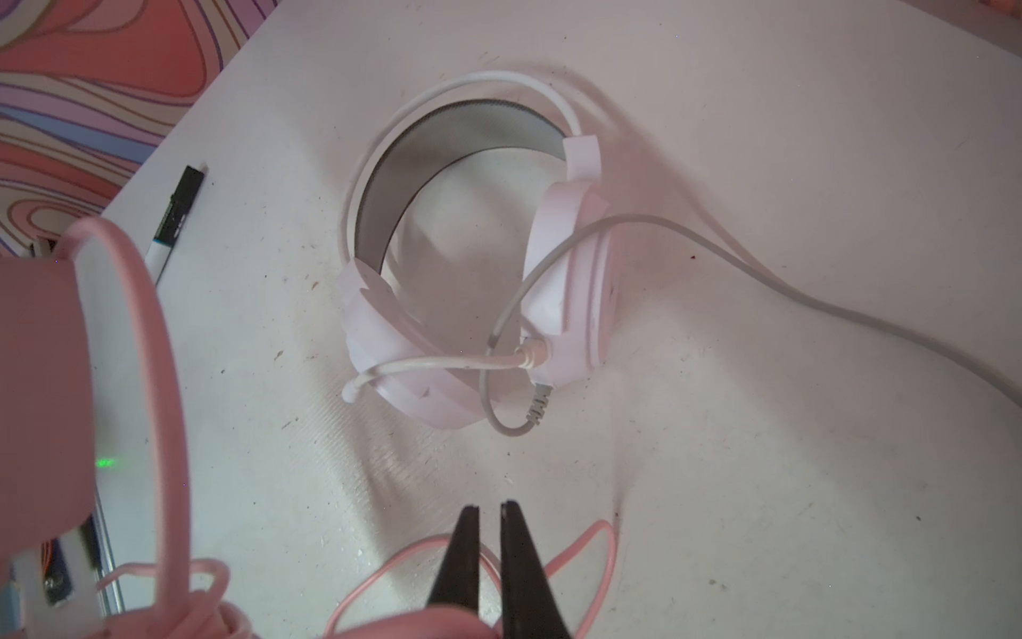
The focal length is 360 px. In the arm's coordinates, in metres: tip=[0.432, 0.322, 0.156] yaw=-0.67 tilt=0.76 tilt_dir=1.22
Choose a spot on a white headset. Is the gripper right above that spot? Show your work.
White headset: at (399, 360)
Where the gripper would land: (486, 523)
Gap right in the picture ≈ -0.042 m
Gap up in the picture ≈ 0.045 m
Picture right, in the arm's axes = (cos(yaw), sin(yaw)) = (cos(-0.67), sin(-0.67)) = (0.784, -0.621)
Picture up, in the arm's axes = (-sin(yaw), cos(yaw)) = (0.621, 0.784)
Move = gap right × picture right + gap up × picture up = -0.042 × (0.784, -0.621) + 0.045 × (0.621, 0.784) = (-0.005, 0.061) m
Goal = tip + move = (0.432, 0.322) + (-0.005, 0.061) = (0.427, 0.383) m
Distance to move = √((-0.005)² + 0.061²) = 0.061 m
Lined up (within 0.02 m)? 0.061 ≥ 0.02, so no
